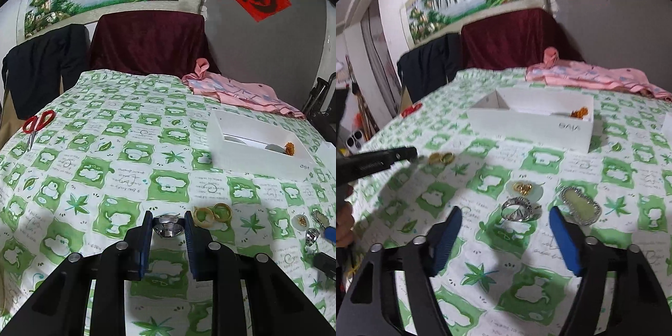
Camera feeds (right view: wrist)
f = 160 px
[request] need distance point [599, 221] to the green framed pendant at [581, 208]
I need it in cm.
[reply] ~2.2 centimetres
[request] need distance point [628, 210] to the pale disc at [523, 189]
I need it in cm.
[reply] ~11.2 centimetres
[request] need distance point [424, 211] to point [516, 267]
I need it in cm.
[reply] ~11.8 centimetres
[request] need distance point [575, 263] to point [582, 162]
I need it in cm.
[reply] ~13.6 centimetres
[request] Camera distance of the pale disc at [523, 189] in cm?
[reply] ~15.9 centimetres
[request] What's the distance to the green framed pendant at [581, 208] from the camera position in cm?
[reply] ~13.1 centimetres
